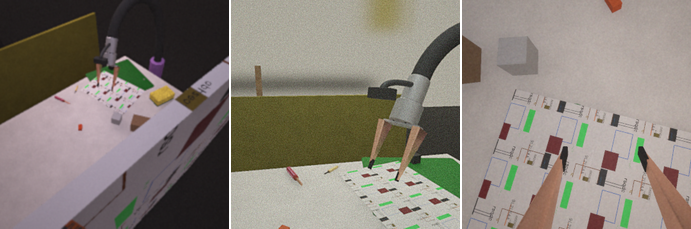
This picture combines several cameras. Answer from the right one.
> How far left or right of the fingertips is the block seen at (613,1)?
2.1 cm to the right
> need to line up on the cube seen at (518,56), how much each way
11.4 cm to the left, 9.3 cm up
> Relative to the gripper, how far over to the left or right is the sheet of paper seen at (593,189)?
0.9 cm to the left
